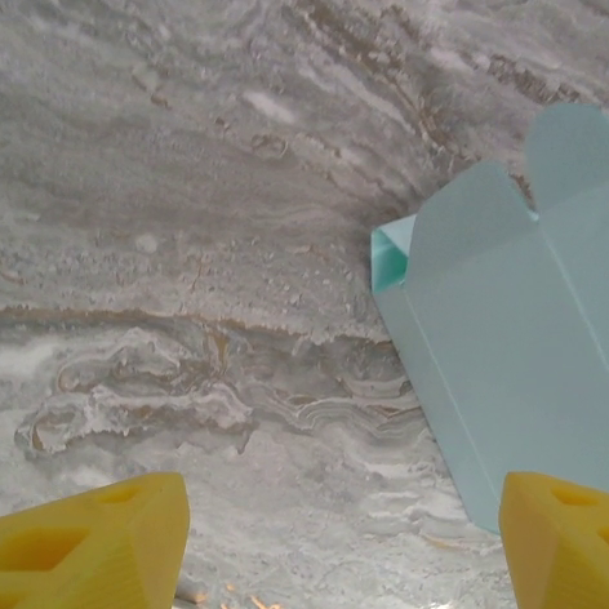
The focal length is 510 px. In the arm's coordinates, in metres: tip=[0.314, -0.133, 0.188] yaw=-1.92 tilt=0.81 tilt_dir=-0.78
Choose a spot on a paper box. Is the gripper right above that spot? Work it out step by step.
Paper box: pixel (563, 349)
Going straight down, the gripper lands at: (200, 470)
Error right in the picture ≈ 0.112 m
Error up in the picture ≈ 0.046 m
Picture right, in the arm's axes = (cos(yaw), sin(yaw)) = (cos(-1.92), sin(-1.92)) = (-0.342, -0.940)
Picture up, in the arm's axes = (-sin(yaw), cos(yaw)) = (0.940, -0.342)
Move = error right * picture right + error up * picture up = 0.112 * (-0.342, -0.940) + 0.046 * (0.940, -0.342) = (0.005, -0.121) m
New position = tip + move = (0.314, -0.133) + (0.005, -0.121) = (0.319, -0.254) m
Length of the move = sqrt(0.005^2 + (-0.121)^2) = 0.121 m
Lined up (within 0.02 m)? 0.121 >= 0.02, so no
